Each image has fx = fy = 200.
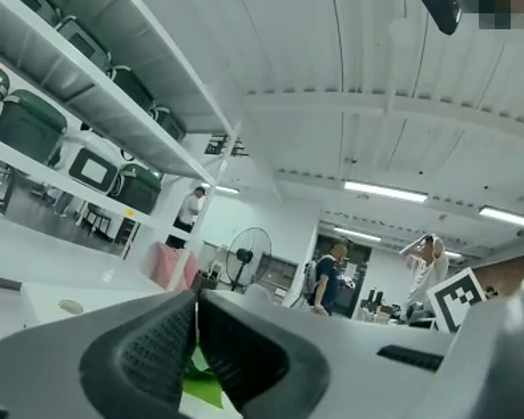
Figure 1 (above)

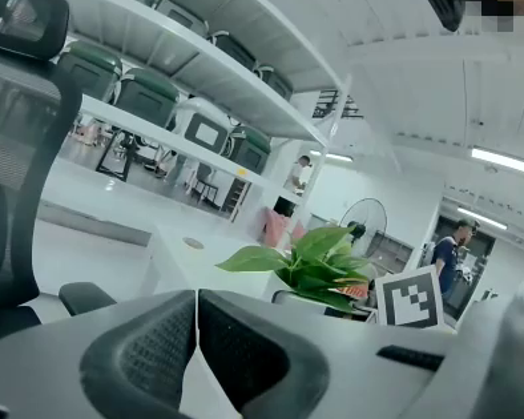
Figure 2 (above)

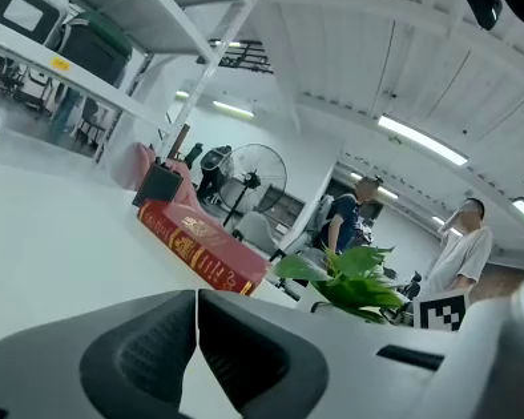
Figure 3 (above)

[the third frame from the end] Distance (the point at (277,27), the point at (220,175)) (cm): 148
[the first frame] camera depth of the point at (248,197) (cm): 549
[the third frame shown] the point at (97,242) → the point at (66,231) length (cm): 5
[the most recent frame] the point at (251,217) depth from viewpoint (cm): 186
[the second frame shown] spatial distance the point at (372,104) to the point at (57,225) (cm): 399
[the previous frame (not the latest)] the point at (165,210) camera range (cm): 112
